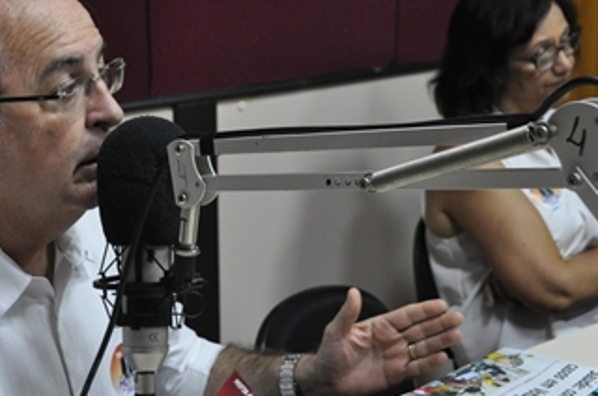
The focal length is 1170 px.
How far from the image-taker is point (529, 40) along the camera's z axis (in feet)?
8.61

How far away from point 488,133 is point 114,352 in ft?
3.47

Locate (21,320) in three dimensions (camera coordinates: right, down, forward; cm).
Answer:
(-40, 17, 166)

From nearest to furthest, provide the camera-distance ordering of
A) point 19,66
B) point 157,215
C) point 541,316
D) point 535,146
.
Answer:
1. point 535,146
2. point 157,215
3. point 19,66
4. point 541,316

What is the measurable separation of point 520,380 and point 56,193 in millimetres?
753

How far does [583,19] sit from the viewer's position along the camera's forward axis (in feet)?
12.6

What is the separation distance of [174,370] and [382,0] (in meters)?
1.62

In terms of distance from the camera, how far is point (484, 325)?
2.55 metres

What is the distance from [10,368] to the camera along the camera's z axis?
1.64 meters

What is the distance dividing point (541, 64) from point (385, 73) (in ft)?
2.23

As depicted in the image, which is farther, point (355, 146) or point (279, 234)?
point (279, 234)

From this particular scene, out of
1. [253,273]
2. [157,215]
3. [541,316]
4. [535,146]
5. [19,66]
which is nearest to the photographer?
[535,146]

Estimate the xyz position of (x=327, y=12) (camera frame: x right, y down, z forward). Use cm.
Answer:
(8, -49, 308)

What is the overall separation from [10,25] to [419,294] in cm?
131

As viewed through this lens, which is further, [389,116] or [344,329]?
[389,116]

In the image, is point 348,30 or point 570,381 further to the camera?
point 348,30

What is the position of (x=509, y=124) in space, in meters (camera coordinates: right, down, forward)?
(0.15, -0.05, 0.82)

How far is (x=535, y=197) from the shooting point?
2.52m

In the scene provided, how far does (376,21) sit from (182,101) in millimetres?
719

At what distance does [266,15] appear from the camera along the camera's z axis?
2.94 m

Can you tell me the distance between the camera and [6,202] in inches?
63.9

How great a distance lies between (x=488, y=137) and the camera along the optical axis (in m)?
0.83

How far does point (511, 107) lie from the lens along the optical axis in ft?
8.71
